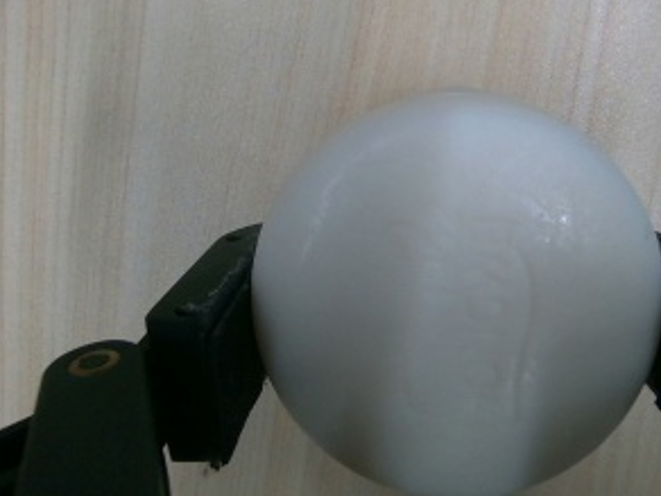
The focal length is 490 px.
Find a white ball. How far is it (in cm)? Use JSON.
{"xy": [458, 275], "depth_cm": 6.8}
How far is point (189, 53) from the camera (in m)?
0.118
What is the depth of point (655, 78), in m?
0.116
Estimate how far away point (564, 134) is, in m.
0.074
